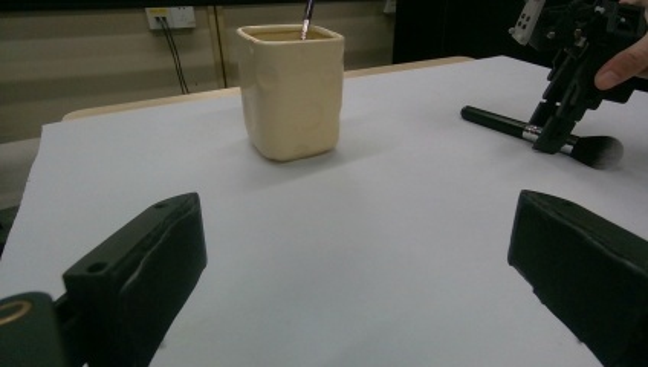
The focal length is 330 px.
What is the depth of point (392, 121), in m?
0.41
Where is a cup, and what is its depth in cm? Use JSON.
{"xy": [291, 66], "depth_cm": 26.5}
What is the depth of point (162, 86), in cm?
137.8
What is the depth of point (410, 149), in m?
0.35
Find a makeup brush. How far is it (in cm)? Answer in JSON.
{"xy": [596, 150], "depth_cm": 31.5}
